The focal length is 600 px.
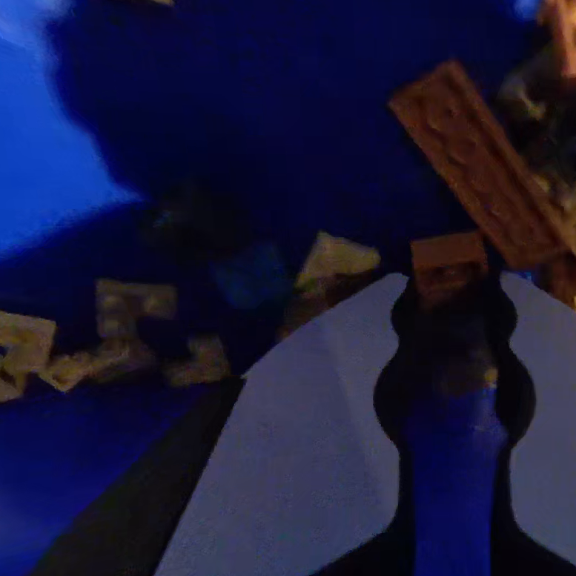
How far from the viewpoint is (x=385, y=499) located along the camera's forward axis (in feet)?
0.24

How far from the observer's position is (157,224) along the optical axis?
0.429ft

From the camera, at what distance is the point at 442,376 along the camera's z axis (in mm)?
155

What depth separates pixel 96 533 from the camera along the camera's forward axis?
0.254 feet

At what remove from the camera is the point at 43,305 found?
156 millimetres

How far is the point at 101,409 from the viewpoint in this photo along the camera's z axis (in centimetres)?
17.1
